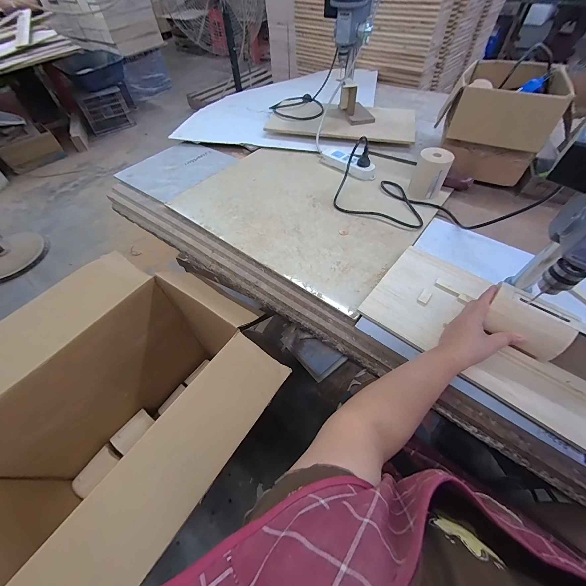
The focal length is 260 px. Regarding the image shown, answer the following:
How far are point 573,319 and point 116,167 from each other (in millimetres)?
2718

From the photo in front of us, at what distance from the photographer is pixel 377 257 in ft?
1.922

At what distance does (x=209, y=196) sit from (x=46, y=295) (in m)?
0.429

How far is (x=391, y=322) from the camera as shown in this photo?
45.9 cm

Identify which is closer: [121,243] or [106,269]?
[106,269]

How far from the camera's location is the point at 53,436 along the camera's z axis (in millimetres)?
564

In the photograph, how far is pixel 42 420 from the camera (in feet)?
1.742

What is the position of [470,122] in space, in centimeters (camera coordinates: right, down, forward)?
(42.6, -41.0, 63.5)

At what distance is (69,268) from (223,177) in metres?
1.249

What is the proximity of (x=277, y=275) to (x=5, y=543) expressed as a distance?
1.885 ft

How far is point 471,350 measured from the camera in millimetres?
366

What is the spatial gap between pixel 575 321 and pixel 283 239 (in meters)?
0.510

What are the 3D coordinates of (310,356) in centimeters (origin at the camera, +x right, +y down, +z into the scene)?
(7.3, 26.0, 108.3)

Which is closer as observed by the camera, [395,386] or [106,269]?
[395,386]

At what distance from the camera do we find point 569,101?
0.542 metres

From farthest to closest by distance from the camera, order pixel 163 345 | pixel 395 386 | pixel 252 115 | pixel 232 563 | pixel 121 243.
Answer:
pixel 121 243 > pixel 252 115 > pixel 163 345 > pixel 395 386 > pixel 232 563

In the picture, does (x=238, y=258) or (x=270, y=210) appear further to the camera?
(x=270, y=210)

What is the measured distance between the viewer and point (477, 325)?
14.91 inches

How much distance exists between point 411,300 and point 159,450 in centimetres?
48.7

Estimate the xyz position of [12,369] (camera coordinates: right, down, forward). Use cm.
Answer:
(-52.4, 14.3, 49.5)

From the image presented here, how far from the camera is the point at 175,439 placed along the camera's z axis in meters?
0.416

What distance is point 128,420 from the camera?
74.0cm

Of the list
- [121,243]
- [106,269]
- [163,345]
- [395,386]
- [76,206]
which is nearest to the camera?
[395,386]
